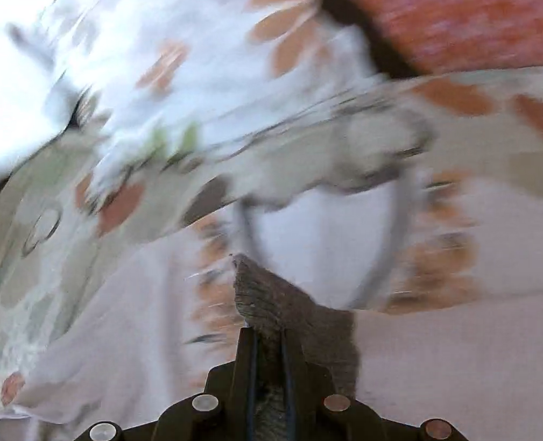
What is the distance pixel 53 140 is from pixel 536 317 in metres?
0.82

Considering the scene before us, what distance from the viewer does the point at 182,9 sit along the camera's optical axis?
31.4cm

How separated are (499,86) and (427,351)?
326mm

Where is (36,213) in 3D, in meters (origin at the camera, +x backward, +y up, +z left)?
(-0.528, 0.024, 0.454)

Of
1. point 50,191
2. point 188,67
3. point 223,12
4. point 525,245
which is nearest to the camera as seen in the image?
point 525,245

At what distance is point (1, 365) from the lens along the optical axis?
31.9 cm

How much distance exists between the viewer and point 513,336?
15.3 cm

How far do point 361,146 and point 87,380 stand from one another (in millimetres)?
366

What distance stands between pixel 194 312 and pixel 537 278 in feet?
0.91

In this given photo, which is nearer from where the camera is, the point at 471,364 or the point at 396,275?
the point at 471,364

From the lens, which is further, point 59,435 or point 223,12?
point 223,12

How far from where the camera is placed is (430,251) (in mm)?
214

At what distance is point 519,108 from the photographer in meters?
0.27

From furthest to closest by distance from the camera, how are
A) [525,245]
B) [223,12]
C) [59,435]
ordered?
1. [223,12]
2. [59,435]
3. [525,245]

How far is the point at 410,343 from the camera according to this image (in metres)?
0.18

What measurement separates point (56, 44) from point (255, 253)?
500 mm

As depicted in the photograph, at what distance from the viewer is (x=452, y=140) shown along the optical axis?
0.28 metres

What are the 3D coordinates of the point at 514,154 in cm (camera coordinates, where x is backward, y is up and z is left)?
(-24.1, 6.6, -22.3)

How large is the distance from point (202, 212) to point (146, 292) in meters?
0.10

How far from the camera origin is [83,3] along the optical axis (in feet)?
1.14

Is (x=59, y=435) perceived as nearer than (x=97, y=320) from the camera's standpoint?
Yes

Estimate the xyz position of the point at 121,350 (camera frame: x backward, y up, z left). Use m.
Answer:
(-0.281, -0.125, 0.147)

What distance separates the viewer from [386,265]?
0.22m
